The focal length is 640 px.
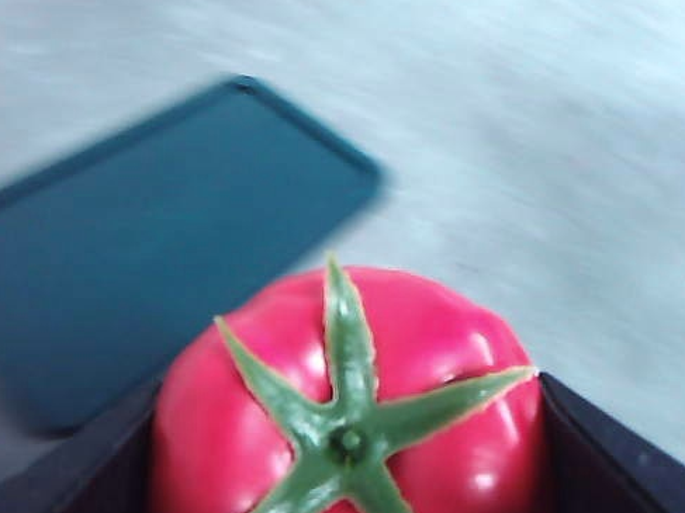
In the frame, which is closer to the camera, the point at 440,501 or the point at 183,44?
the point at 440,501

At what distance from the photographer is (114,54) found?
1.625ft

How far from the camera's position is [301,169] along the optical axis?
0.446m

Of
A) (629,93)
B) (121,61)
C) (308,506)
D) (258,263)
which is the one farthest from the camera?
(629,93)

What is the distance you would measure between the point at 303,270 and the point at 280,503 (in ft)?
0.954

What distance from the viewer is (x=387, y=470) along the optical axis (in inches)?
4.05

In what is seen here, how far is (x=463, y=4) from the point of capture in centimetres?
64.5

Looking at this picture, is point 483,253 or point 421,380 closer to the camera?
point 421,380

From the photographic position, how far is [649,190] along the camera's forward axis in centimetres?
50.2

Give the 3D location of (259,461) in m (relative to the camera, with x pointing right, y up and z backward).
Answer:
(-0.013, -0.032, -0.101)

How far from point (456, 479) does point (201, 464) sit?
0.132ft

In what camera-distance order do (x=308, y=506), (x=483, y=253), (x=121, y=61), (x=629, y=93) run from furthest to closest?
(x=629, y=93) → (x=121, y=61) → (x=483, y=253) → (x=308, y=506)

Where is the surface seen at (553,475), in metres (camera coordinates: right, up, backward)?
(0.036, -0.037, -0.108)

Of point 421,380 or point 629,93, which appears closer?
point 421,380

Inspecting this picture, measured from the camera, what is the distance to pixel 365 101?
1.684 feet

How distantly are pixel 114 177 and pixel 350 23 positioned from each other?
0.934 feet

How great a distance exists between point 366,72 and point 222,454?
0.479m

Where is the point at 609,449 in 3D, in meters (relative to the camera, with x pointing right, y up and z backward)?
(0.038, -0.028, -0.092)

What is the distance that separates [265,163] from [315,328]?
1.129 ft

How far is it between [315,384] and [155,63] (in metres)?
0.448

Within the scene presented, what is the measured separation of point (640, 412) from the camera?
0.370 meters

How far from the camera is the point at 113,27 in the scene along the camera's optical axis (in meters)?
0.517

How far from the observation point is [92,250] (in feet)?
1.219
